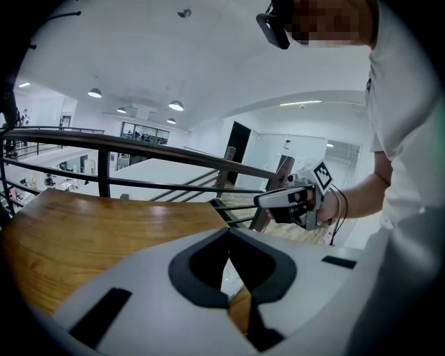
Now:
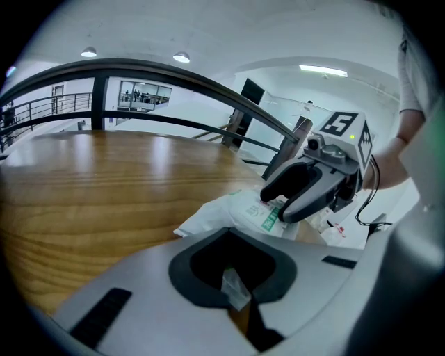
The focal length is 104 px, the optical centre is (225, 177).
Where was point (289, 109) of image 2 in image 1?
[274, 144]
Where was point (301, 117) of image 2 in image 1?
[283, 156]
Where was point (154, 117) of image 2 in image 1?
[152, 185]
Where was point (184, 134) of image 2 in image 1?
[180, 179]
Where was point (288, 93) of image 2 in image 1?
[272, 128]
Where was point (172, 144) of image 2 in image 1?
[166, 215]
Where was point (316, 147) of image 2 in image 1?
moved
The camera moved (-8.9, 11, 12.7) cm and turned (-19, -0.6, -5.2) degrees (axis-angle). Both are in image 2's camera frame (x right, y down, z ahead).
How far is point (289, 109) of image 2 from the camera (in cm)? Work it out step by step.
In image 1: (274, 144)
Lens distortion: too large to triangulate
Depth by eye ≈ 278.7 cm
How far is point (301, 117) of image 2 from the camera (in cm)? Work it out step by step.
In image 1: (283, 156)
Lens distortion: too large to triangulate
Depth by eye ≈ 99.3 cm
